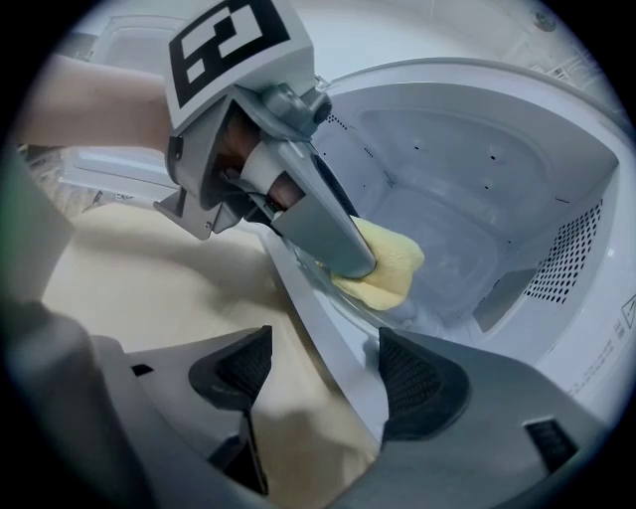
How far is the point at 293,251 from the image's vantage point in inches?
4.66

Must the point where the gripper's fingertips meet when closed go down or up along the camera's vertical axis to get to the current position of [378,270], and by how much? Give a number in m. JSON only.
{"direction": "up", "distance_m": 0.040}

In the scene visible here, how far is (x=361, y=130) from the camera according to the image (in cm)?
18.9

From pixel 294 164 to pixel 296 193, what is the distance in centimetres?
1.7

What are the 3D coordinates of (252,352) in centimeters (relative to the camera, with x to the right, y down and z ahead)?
(-2.9, 4.2, 5.5)

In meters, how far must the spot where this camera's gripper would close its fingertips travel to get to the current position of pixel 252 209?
0.107

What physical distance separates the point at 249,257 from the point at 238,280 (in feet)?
0.146

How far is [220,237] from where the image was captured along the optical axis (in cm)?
18.4

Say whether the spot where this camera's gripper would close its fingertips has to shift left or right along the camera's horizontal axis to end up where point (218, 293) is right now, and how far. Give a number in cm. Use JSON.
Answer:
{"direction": "left", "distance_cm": 8.7}

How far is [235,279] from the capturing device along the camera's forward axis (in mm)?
145

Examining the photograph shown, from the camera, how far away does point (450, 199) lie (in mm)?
196

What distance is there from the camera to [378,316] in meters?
0.115

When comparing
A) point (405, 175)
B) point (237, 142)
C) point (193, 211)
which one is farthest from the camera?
point (405, 175)

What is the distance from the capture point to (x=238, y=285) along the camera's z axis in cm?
14.2

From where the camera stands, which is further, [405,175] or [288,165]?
[405,175]

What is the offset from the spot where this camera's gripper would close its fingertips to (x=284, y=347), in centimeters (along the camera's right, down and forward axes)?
(-2.3, 2.6, 0.7)

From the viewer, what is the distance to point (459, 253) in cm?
21.5

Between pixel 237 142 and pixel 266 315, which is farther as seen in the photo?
pixel 266 315

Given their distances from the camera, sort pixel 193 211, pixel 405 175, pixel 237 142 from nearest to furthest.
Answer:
pixel 237 142, pixel 193 211, pixel 405 175

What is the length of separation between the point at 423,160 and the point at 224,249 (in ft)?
0.977

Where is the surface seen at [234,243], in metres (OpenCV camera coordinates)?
(-0.118, -0.016, 0.190)

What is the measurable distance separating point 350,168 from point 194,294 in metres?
0.290

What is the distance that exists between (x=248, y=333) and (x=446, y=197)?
32.1 cm

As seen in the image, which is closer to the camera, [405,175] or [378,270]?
[378,270]

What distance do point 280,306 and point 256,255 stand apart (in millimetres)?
83

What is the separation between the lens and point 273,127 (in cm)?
6.3

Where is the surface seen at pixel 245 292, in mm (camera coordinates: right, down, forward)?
(-74, 38, 140)
